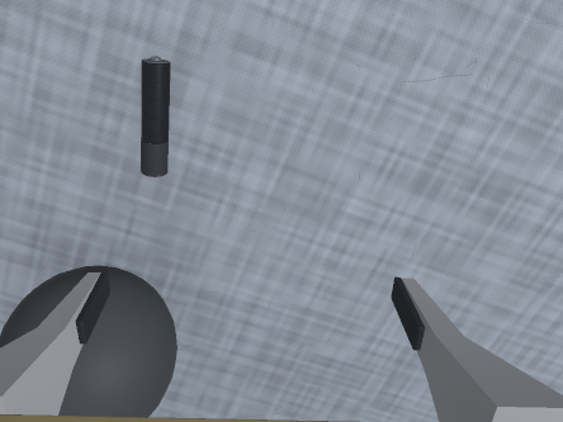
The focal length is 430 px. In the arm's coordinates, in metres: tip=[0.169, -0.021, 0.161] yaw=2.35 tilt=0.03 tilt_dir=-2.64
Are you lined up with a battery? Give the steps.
Battery: pixel (155, 115)
Where the gripper would land: (251, 169)
Gap right in the picture ≈ -0.036 m
Gap up in the picture ≈ 0.025 m
Picture right, in the arm's axes = (cos(yaw), sin(yaw)) = (cos(2.35), sin(2.35)) = (-0.703, 0.711)
Picture up, in the arm's axes = (-sin(yaw), cos(yaw)) = (-0.711, -0.703)
Move = gap right * picture right + gap up * picture up = -0.036 * (-0.703, 0.711) + 0.025 * (-0.711, -0.703) = (0.008, -0.043) m
Target = tip + move = (0.169, -0.021) + (0.008, -0.043) = (0.177, -0.064) m
Distance to move = sqrt(0.008^2 + (-0.043)^2) = 0.044 m
Lined up (within 0.02 m)? 0.044 >= 0.02, so no
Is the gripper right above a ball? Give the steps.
Ball: pixel (116, 346)
Where the gripper would land: (251, 169)
Gap right in the picture ≈ -0.045 m
Gap up in the picture ≈ -0.044 m
Picture right, in the arm's axes = (cos(yaw), sin(yaw)) = (cos(2.35), sin(2.35)) = (-0.703, 0.711)
Picture up, in the arm's axes = (-sin(yaw), cos(yaw)) = (-0.711, -0.703)
Move = gap right * picture right + gap up * picture up = -0.045 * (-0.703, 0.711) + (-0.044) * (-0.711, -0.703) = (0.063, -0.001) m
Target = tip + move = (0.169, -0.021) + (0.063, -0.001) = (0.232, -0.022) m
Distance to move = sqrt(0.063^2 + (-0.001)^2) = 0.063 m
Lined up (within 0.02 m)? 0.063 >= 0.02, so no
